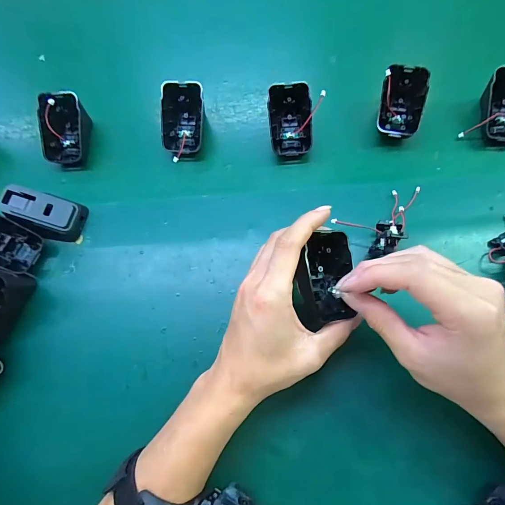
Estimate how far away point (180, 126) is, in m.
0.330
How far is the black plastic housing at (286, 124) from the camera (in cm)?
34.8
